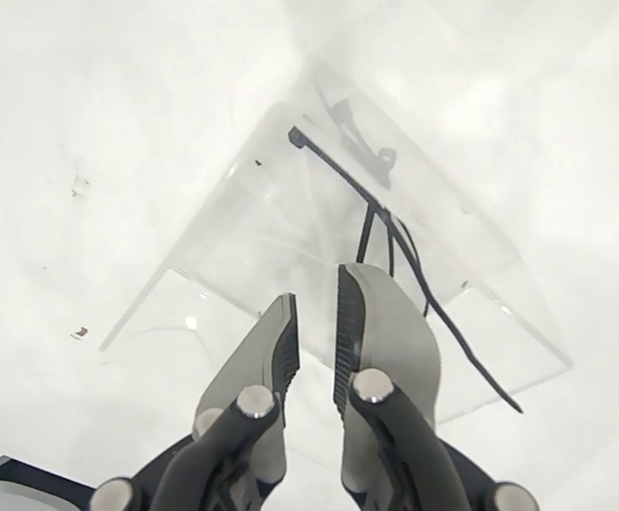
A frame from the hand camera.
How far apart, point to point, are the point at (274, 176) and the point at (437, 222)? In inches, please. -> That's roughly 1.9 inches.
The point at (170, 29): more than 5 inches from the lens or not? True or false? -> False.
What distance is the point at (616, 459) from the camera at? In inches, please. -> About 7.0 inches from the camera.
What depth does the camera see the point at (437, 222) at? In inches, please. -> That's 4.6 inches.
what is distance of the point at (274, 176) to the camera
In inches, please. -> About 4.5 inches.
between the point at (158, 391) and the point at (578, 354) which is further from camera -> the point at (158, 391)
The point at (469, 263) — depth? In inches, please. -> Its depth is about 4.9 inches.
